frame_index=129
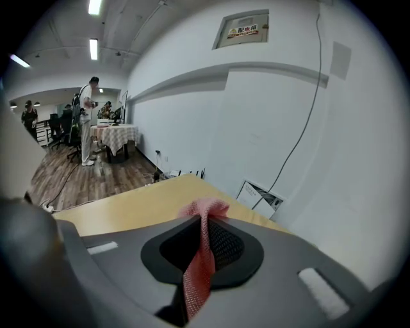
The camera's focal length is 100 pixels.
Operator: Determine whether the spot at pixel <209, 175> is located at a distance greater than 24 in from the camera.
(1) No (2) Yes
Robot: (2)
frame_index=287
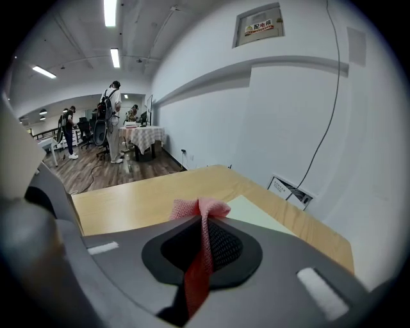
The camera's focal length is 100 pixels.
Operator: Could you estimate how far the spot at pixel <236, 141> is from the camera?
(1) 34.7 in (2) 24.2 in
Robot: (1)
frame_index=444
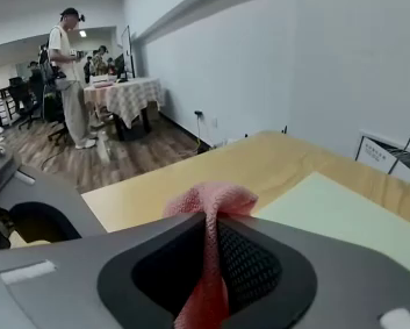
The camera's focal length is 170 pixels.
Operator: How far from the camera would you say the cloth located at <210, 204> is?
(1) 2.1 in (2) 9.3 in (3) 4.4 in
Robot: (3)
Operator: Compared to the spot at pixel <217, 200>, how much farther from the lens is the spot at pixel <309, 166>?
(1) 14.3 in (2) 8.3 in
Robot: (2)
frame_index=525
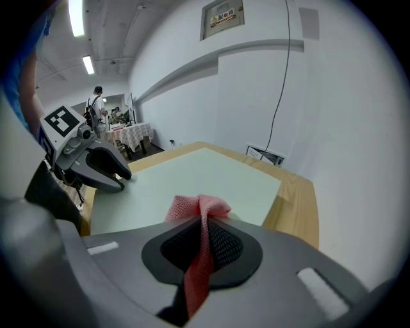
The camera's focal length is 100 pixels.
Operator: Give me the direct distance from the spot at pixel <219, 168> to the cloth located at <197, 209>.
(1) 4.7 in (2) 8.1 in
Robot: (1)
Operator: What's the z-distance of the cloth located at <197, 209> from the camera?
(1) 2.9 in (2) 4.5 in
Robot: (2)
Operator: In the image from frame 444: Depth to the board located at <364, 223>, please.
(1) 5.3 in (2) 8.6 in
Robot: (1)
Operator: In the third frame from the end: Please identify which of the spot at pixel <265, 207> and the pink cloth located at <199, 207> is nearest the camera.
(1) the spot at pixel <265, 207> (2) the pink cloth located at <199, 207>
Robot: (2)
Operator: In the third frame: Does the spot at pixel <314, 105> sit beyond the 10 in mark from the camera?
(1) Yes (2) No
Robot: (1)
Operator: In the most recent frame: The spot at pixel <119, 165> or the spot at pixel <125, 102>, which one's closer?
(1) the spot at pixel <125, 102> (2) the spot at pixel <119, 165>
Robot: (2)
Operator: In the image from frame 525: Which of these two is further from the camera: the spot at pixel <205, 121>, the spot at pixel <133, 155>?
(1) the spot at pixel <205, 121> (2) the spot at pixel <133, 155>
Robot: (2)
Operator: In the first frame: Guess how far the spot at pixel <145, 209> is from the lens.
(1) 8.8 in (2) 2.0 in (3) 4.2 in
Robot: (1)
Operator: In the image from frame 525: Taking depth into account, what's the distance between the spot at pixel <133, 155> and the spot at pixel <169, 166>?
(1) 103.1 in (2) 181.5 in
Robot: (1)
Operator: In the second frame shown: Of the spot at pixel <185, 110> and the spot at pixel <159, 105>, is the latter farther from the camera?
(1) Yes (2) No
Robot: (1)
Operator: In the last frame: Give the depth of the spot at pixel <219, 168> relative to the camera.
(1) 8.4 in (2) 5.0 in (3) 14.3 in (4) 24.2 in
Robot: (1)
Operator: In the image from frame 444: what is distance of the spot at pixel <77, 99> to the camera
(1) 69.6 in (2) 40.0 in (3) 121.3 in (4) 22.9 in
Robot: (1)
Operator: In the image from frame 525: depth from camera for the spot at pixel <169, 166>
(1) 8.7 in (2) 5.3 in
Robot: (1)
